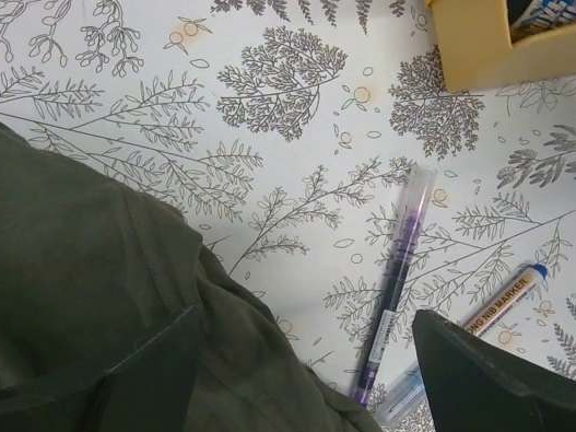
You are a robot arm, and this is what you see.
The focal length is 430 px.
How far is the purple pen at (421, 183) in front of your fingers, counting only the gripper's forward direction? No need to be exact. Approximately 11 centimeters.
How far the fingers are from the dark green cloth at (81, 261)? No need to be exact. Distance is 10 centimeters.
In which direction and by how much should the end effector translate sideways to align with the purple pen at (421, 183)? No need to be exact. Probably 6 centimeters right.
